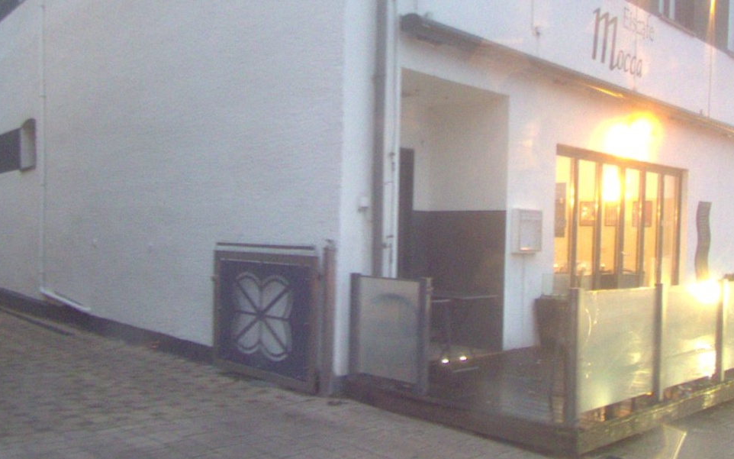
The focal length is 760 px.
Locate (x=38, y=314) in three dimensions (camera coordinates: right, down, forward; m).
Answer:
(-5.84, 1.45, 12.95)

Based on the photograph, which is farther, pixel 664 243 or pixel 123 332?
pixel 664 243

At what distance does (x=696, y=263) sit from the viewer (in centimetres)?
1296

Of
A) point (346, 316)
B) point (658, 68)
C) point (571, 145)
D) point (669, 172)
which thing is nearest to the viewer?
point (346, 316)

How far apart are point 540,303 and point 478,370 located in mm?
2211

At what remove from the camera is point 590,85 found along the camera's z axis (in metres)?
10.1

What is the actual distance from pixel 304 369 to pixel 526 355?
2.63 meters

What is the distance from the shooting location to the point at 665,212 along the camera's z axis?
504 inches

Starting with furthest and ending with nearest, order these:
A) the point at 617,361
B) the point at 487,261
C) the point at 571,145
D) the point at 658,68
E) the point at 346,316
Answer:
the point at 658,68 > the point at 571,145 > the point at 487,261 > the point at 346,316 > the point at 617,361

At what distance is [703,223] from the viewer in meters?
13.0

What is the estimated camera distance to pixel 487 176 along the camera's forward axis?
348 inches

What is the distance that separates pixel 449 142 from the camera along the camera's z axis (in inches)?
362

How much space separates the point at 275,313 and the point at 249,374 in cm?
75

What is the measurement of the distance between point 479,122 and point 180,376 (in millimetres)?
4343

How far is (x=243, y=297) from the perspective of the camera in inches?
309

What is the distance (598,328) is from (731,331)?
255cm

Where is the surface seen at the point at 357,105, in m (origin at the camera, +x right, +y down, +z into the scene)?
(-0.10, -1.05, 6.74)

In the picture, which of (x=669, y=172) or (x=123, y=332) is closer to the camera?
(x=123, y=332)

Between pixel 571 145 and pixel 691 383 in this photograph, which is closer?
pixel 691 383

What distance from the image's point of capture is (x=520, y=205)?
873cm

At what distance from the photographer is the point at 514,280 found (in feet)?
28.8

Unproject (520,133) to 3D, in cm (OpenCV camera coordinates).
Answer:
(171, -104, 879)

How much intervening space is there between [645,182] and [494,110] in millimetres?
3920
